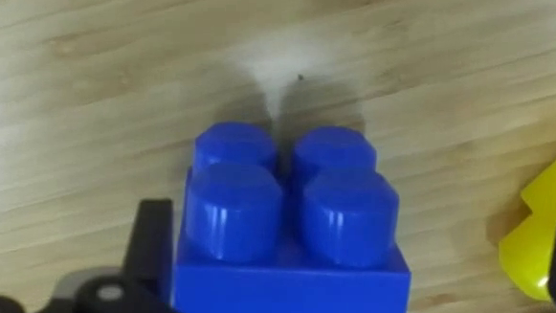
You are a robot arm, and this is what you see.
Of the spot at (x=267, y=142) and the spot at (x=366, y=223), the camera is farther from the spot at (x=267, y=142).
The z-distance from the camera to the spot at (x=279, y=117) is 9.2 in.
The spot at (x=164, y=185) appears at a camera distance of 9.5 in.
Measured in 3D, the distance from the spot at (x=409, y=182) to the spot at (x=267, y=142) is 2.3 in.
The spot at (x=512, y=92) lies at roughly 9.2 in from the camera.
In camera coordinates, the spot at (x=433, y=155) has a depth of 9.5 in.
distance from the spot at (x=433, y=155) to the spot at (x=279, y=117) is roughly 2.1 in
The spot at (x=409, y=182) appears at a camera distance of 9.6 in.
